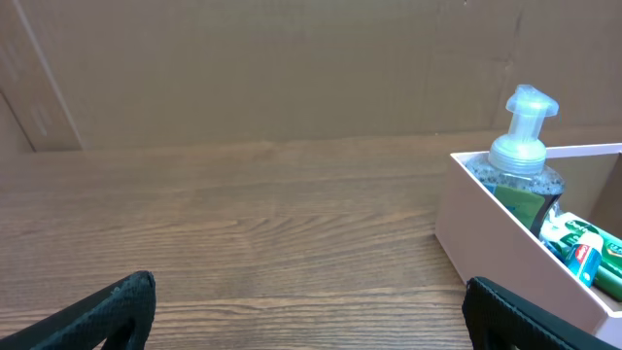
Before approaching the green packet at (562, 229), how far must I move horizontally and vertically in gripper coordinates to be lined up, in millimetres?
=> 258 mm right; 119 mm down
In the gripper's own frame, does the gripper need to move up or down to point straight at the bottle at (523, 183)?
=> down
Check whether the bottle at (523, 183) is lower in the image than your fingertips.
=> no
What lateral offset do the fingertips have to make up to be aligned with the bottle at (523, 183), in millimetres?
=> 181 mm right
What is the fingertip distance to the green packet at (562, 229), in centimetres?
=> 34.4 cm
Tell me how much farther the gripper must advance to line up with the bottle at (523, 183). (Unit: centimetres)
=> 16.8 cm
